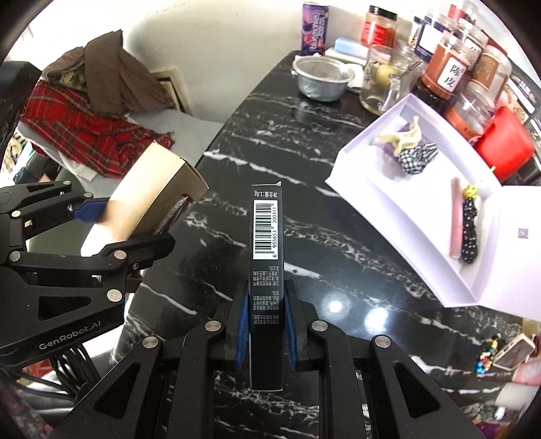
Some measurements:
> From the camera's point of view, is the barcode near (x=266, y=236) or the foil cup near (x=320, y=80) farther away?
foil cup
> how far is the table near (x=304, y=152) from the barcode near (x=266, y=236) in real life
Measure in mm. Number only.
183
> Which is at less depth: the surface at (x=398, y=275) or the surface at (x=253, y=112)?
surface at (x=398, y=275)
> What is the distance between the camera and the table near (x=304, y=152)? Measure in mm. Number only.
249
